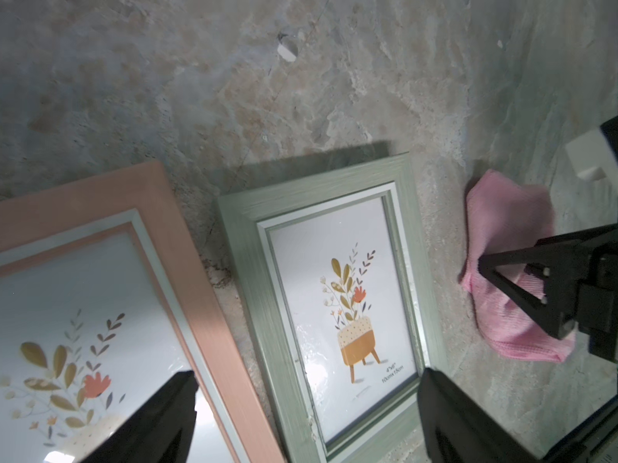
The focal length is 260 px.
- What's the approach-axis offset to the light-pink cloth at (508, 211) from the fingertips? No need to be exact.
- 17 cm
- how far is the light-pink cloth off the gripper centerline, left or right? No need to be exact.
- Right by 19 cm
